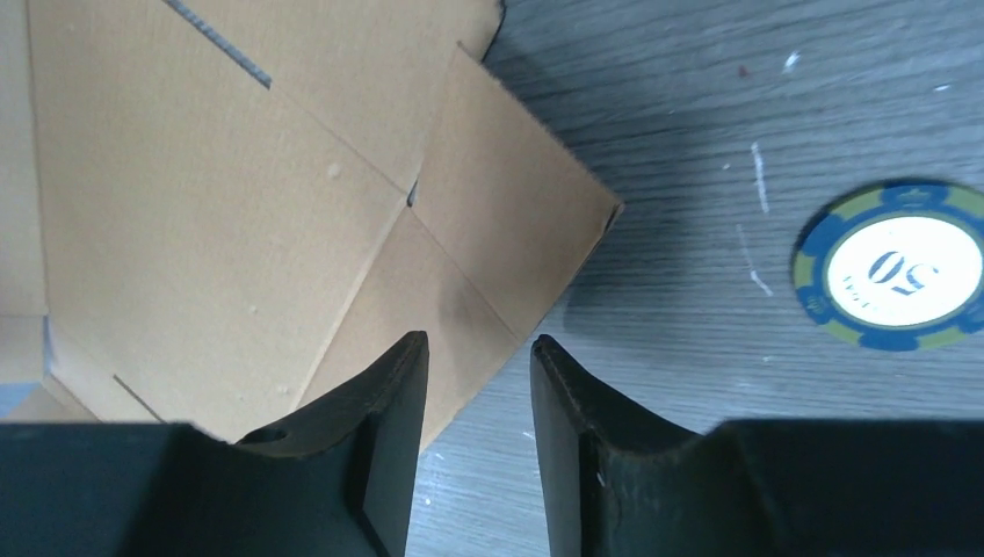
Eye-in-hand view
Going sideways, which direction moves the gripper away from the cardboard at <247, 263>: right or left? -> right
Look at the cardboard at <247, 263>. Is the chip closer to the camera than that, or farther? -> closer
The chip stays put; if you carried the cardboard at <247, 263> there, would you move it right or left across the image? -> right
